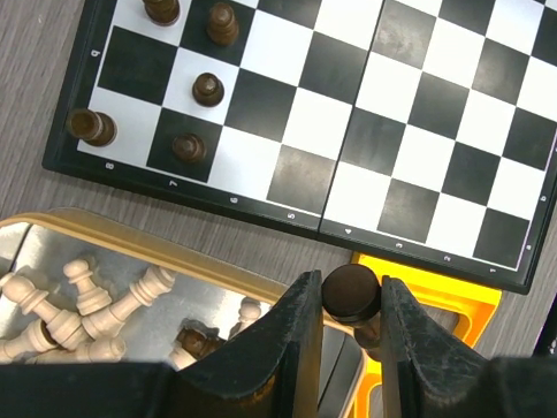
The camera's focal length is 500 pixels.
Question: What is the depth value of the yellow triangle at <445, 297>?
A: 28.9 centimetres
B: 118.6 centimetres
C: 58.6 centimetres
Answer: A: 28.9 centimetres

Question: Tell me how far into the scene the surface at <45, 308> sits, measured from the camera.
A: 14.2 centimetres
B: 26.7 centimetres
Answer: B: 26.7 centimetres

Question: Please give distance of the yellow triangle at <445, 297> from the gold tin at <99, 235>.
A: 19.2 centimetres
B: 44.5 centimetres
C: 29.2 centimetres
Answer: A: 19.2 centimetres

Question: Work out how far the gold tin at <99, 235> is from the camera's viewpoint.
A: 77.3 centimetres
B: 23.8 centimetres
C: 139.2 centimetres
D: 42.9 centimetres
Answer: B: 23.8 centimetres

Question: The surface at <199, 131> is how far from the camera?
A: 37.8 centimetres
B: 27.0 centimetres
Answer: B: 27.0 centimetres

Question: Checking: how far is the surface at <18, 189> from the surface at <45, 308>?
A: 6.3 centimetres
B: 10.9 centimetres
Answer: A: 6.3 centimetres

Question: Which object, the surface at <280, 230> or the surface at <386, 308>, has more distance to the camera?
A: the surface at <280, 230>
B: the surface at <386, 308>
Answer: A: the surface at <280, 230>

